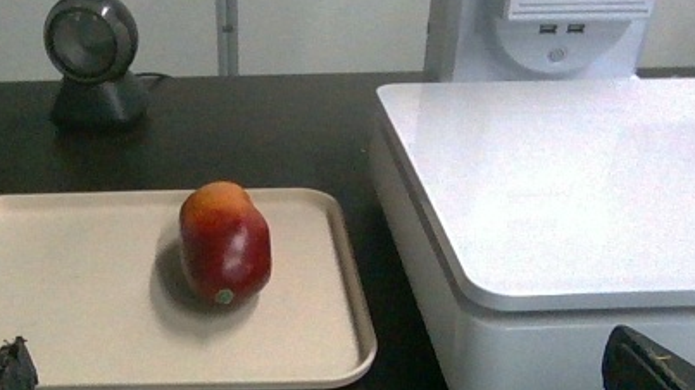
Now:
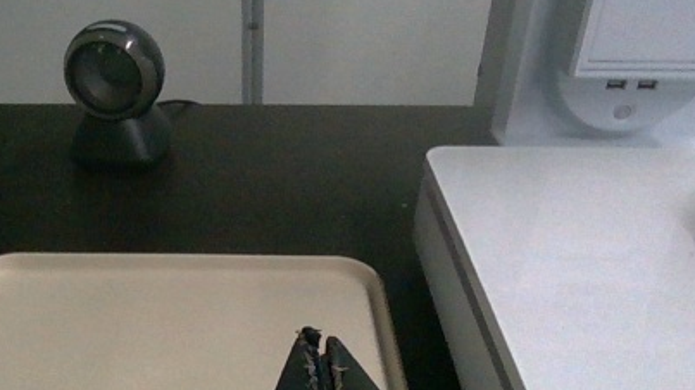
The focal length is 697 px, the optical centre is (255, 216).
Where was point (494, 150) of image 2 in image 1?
[437, 85]
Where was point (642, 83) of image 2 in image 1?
[571, 27]
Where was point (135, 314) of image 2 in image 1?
[115, 241]
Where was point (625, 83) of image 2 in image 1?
[556, 28]
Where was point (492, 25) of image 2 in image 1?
out of view
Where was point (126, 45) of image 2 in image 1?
[102, 12]
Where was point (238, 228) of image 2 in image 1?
[210, 172]
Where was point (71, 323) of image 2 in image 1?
[56, 250]
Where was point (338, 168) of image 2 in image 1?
[303, 123]
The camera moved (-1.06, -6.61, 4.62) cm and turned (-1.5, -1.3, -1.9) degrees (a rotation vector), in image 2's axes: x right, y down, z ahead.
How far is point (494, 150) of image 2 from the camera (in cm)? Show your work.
Match in image 1: (437, 85)
Lens distortion: small
With the camera's turn undone = (437, 85) rotated by (1.5, 1.3, 1.9) degrees = (460, 72)
Disparity in y = 72 - 150 = -78 px
Pixels from centre = 72 - 216 = -144 px
Depth = (focal length · move down - pixels from centre · move ahead) / disparity = (697 · (-6.61) - (-144) · 4.62) / (-78) = (-4607.17 - (-665.28)) / (-78) = -3941.89 / (-78) = 50.5 cm
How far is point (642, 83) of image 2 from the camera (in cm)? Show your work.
Match in image 1: (571, 27)
Lens distortion: small
With the camera's turn undone = (571, 27) rotated by (1.5, 1.3, 1.9) degrees = (599, 16)
Disparity in y = 16 - 83 = -67 px
Pixels from centre = 16 - 216 = -200 px
Depth = (focal length · move down - pixels from centre · move ahead) / disparity = (697 · (-6.61) - (-200) · 4.62) / (-67) = (-4607.17 - (-924)) / (-67) = -3683.17 / (-67) = 55.0 cm
